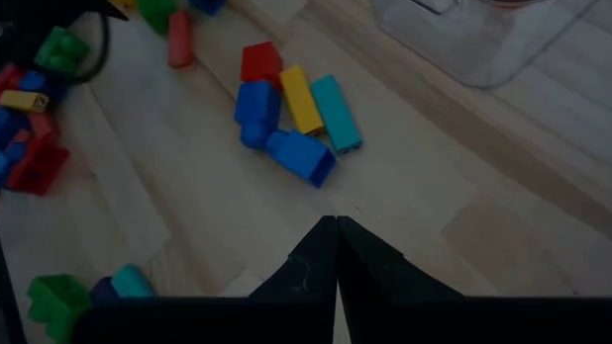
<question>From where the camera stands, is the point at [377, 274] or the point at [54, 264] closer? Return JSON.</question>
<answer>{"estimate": "point at [377, 274]"}</answer>
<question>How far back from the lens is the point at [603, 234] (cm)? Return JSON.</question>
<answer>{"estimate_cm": 21.3}</answer>
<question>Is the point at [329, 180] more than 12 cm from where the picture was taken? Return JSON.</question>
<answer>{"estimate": true}</answer>
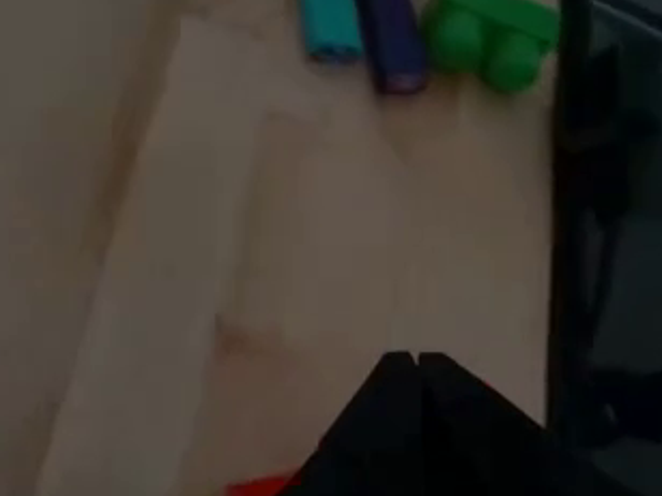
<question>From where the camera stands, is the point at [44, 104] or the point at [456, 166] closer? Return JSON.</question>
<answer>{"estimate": "point at [44, 104]"}</answer>
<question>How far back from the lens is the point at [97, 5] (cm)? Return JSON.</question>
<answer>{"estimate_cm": 30.8}</answer>
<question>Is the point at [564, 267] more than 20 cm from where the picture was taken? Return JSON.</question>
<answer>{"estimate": true}</answer>
